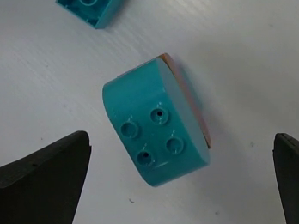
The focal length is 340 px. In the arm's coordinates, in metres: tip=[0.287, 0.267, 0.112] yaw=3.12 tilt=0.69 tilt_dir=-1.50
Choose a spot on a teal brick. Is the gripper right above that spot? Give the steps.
Teal brick: at (155, 124)
Going straight down, the gripper lands at: (182, 132)
Offset right in the image ≈ -0.012 m
Offset up in the image ≈ 0.005 m
Image right, in the arm's axes = (cos(yaw), sin(yaw)) = (cos(3.12), sin(3.12)) = (-1.000, 0.022)
Image up, in the arm's axes = (-sin(yaw), cos(yaw)) = (-0.022, -1.000)
Move = offset right · image right + offset up · image up = -0.012 · (-1.000, 0.022) + 0.005 · (-0.022, -1.000) = (0.012, -0.005) m
New position = tip + move = (0.287, 0.267) + (0.012, -0.005) = (0.299, 0.262) m
Distance to move = √(0.012² + (-0.005)²) = 0.013 m
Lined up (within 0.02 m)? 0.013 < 0.02, so yes
